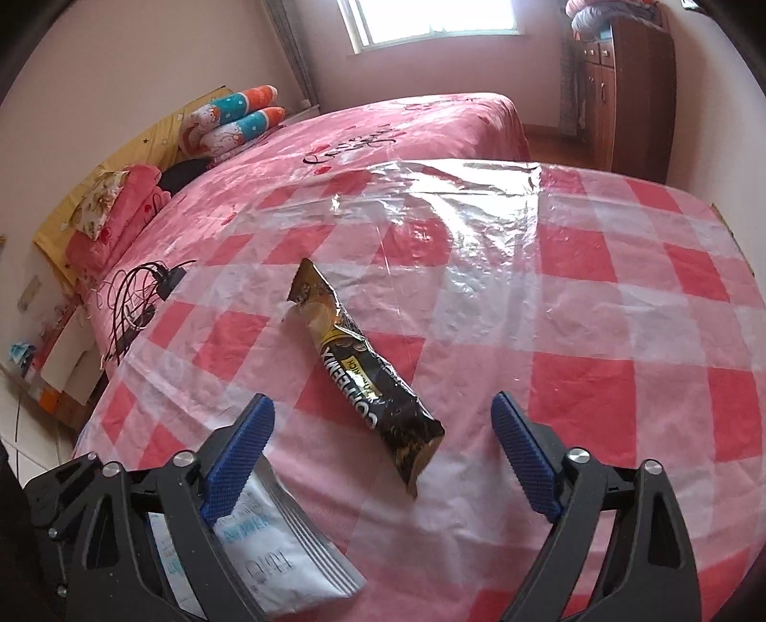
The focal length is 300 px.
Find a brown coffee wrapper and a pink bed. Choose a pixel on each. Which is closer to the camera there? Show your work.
Brown coffee wrapper: at (364, 378), depth ≈ 13.2 cm
Pink bed: at (407, 129), depth ≈ 72.4 cm
Comparison: 13.2 < 72.4
Closer to the camera: brown coffee wrapper
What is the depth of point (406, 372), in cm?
14.2
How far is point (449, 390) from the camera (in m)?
0.130
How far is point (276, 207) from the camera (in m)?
0.332
